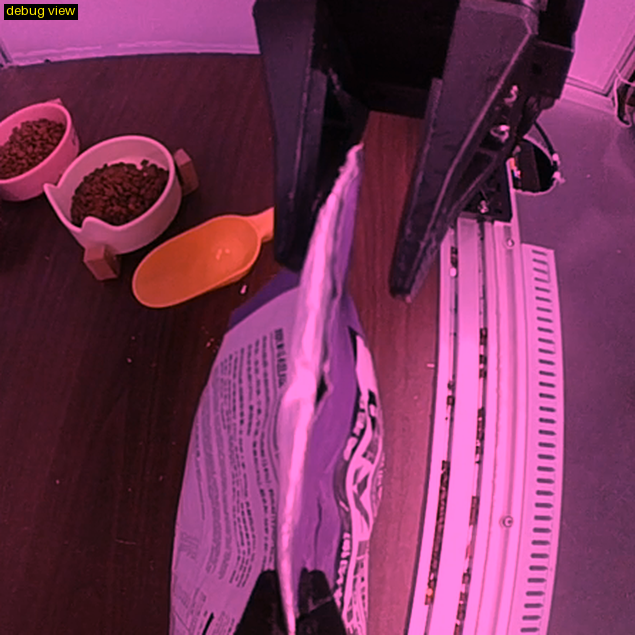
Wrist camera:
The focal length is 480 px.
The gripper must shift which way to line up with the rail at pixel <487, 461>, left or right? For the rail at pixel <487, 461>, it's right.
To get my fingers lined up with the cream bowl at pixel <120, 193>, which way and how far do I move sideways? It's 16.8 cm left.
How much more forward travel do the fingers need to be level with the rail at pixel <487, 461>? The rail at pixel <487, 461> is 24.5 cm ahead.
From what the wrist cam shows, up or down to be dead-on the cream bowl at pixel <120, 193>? Head up to aim at the cream bowl at pixel <120, 193>.
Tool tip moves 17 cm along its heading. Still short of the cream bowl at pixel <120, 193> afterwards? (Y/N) Y
